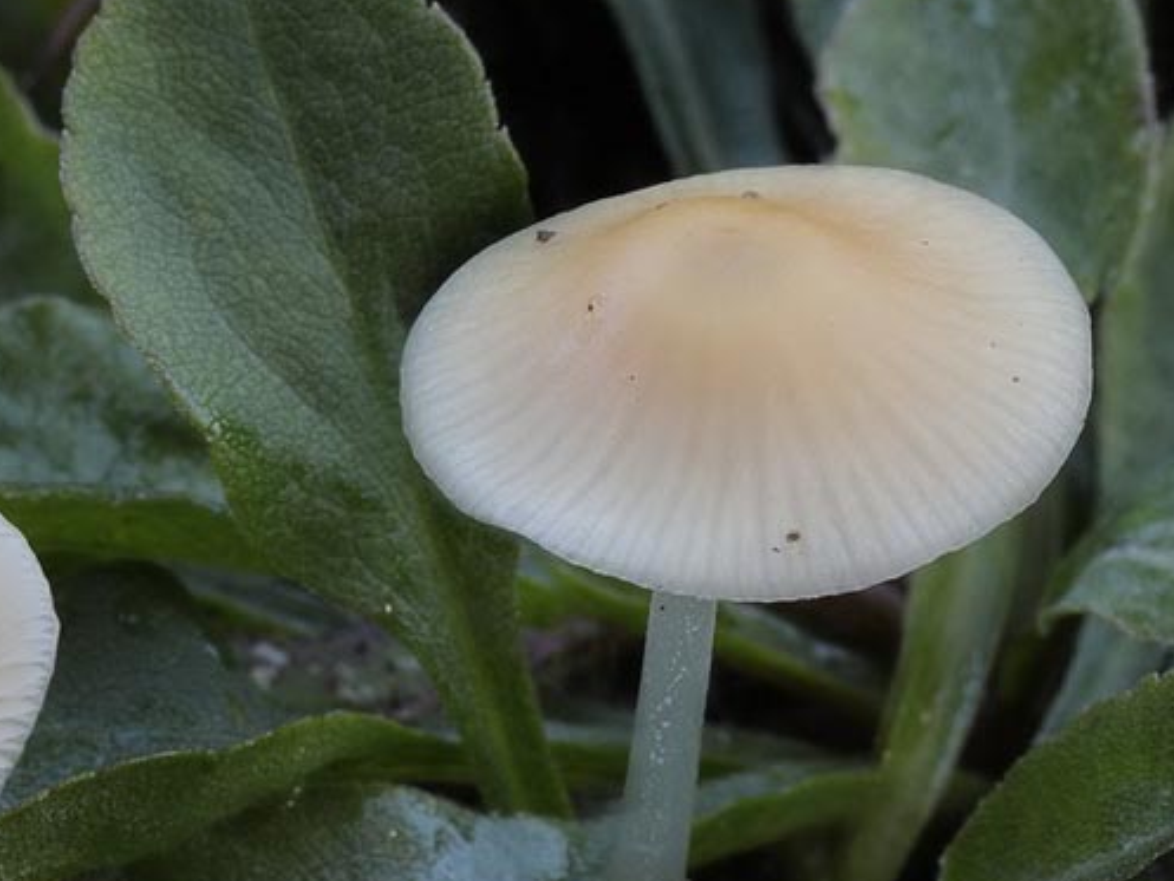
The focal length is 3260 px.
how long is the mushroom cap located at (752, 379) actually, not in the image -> Looks like 1.3 cm.
